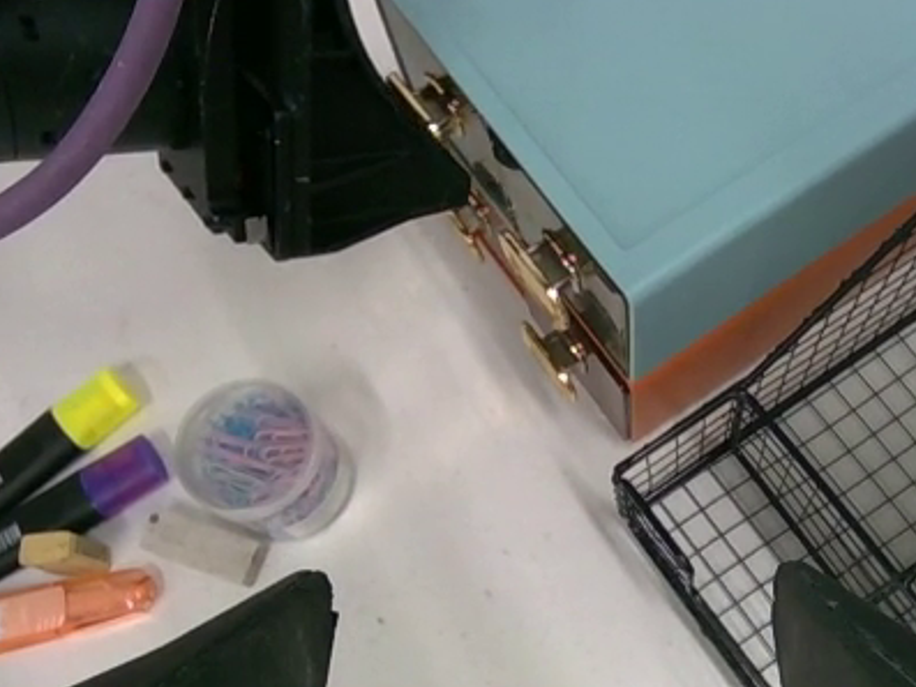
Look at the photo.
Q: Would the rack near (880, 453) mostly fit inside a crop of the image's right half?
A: Yes
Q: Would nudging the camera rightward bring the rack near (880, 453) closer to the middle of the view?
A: Yes
